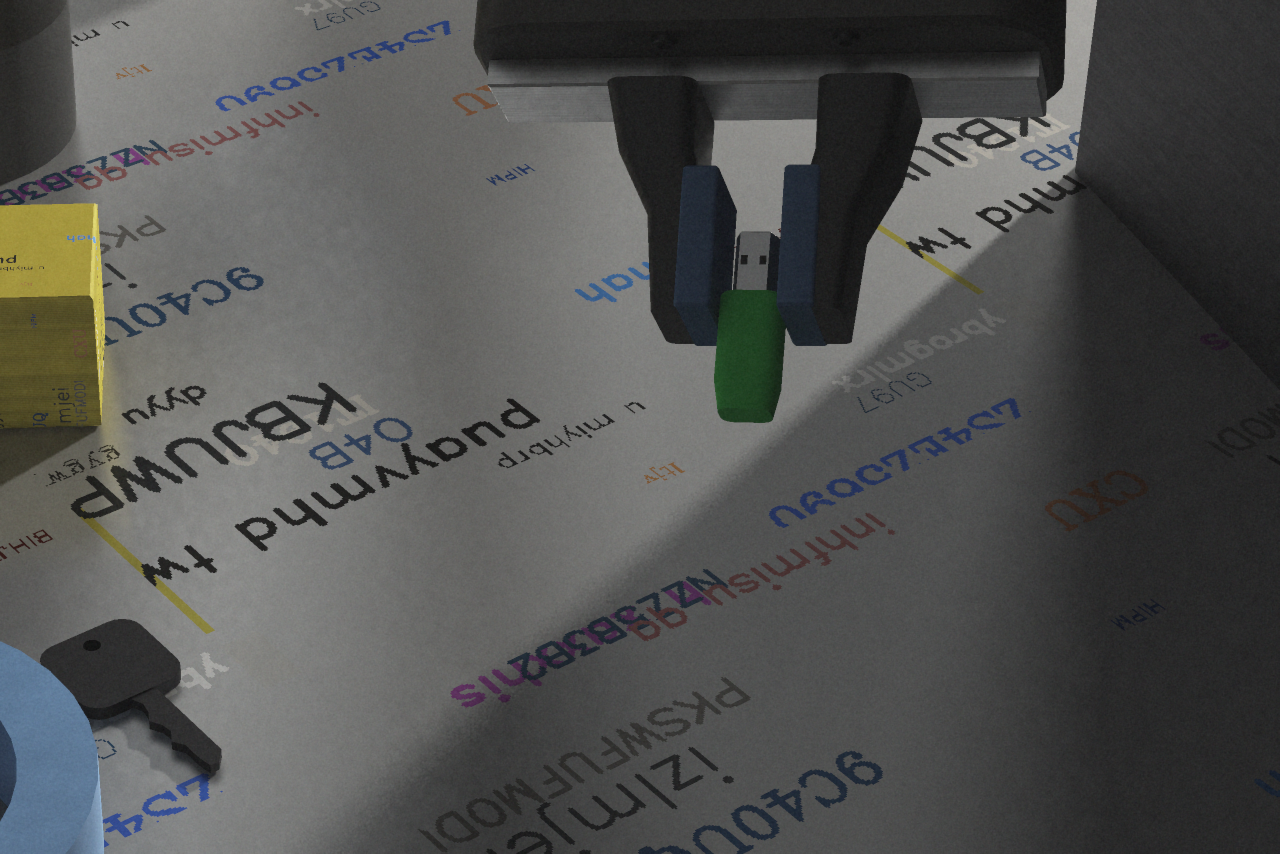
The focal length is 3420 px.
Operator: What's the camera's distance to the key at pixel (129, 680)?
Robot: 0.751 metres
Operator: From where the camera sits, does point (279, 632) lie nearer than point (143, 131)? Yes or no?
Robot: yes
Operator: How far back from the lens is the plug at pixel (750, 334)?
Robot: 0.625 metres
